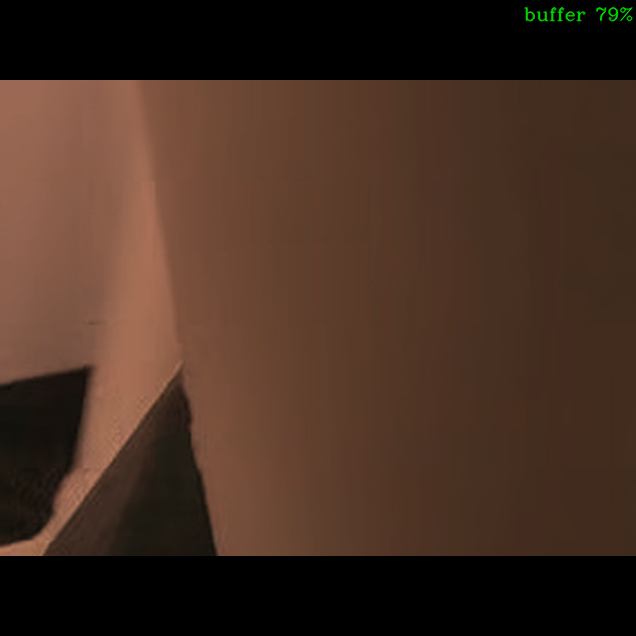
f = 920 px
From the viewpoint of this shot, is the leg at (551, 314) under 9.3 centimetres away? Yes
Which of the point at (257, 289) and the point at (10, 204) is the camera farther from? Seen from the camera, of the point at (257, 289) and the point at (10, 204) the further one is the point at (10, 204).
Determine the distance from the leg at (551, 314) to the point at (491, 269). The direct distance between the leg at (551, 314) and the point at (491, 269) works out to 0.4 centimetres.
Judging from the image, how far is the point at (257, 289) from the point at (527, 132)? The distance from the point at (257, 289) to the point at (527, 132) is 2.1 centimetres.
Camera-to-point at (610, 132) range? The camera sees the point at (610, 132) at a depth of 4.8 centimetres.
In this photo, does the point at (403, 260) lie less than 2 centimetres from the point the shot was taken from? No
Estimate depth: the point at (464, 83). Judging by eye, the point at (464, 83) is 4.8 centimetres from the camera.
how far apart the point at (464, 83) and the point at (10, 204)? A straight line from the point at (464, 83) to the point at (10, 204) would be 47.9 centimetres long.
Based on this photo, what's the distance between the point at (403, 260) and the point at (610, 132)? As the crow flies, the point at (403, 260) to the point at (610, 132) is 1.4 centimetres.
